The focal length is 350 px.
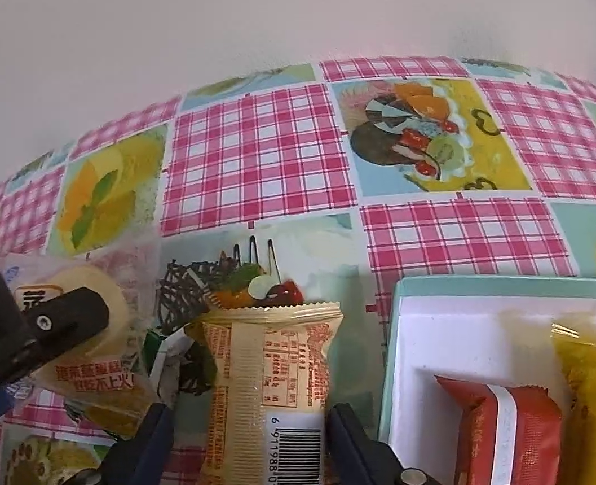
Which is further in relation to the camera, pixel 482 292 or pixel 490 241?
pixel 490 241

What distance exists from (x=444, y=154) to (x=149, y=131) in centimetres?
23.1

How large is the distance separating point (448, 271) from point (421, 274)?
0.048ft

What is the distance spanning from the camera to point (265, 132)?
239 millimetres

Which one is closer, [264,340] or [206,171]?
[264,340]

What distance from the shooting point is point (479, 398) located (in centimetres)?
10.5

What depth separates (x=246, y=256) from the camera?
0.619 ft

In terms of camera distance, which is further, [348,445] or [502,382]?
[502,382]

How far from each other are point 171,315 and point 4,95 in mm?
340

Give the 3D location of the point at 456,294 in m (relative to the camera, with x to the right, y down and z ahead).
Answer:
(0.068, 0.019, 0.136)

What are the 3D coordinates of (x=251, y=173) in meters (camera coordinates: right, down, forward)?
(-0.029, -0.046, 0.222)

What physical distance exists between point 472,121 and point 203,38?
0.225 m

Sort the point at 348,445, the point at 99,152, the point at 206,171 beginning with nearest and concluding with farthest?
the point at 348,445 < the point at 206,171 < the point at 99,152

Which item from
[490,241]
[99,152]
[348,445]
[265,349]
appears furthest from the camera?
[99,152]

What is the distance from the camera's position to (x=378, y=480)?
0.227 ft

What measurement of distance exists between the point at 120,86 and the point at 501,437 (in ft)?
1.247

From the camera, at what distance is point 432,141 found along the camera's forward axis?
21.3cm

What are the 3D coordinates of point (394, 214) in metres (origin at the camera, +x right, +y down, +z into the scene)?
(0.053, -0.017, 0.188)

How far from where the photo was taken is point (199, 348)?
0.531ft

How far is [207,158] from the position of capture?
9.35 inches

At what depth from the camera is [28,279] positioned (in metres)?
0.115

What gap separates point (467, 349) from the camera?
0.137 metres

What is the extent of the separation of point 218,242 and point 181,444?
0.369 ft
